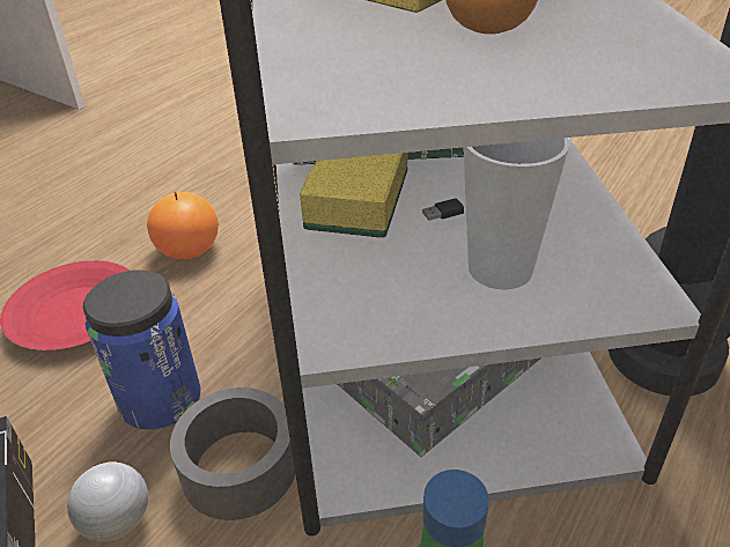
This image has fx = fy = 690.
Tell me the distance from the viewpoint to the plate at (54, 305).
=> The plate at (54, 305) sits about 774 mm away.
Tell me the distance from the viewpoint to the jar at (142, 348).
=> The jar at (142, 348) sits about 575 mm away.
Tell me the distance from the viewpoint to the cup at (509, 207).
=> The cup at (509, 207) sits about 449 mm away.
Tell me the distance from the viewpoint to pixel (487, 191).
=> Pixel (487, 191) sits about 448 mm away.
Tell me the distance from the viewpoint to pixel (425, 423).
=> Pixel (425, 423) sits about 569 mm away.
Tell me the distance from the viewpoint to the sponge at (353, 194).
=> The sponge at (353, 194) sits about 539 mm away.
